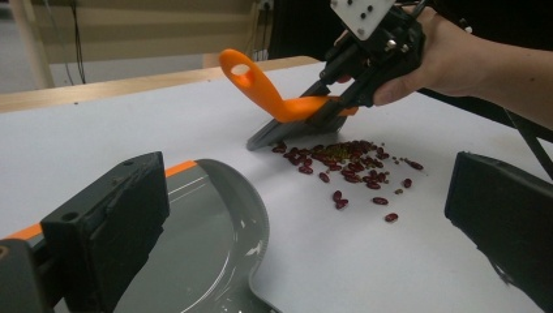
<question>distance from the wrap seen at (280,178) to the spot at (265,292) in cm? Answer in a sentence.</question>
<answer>The camera can't see the wrap from here.</answer>
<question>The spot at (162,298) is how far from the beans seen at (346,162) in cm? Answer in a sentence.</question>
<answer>I get 24.4 centimetres.</answer>
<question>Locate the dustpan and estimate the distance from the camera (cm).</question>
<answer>(196,248), 21.1 centimetres</answer>
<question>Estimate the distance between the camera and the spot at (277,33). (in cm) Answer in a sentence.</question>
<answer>The depth is 157.8 centimetres.</answer>
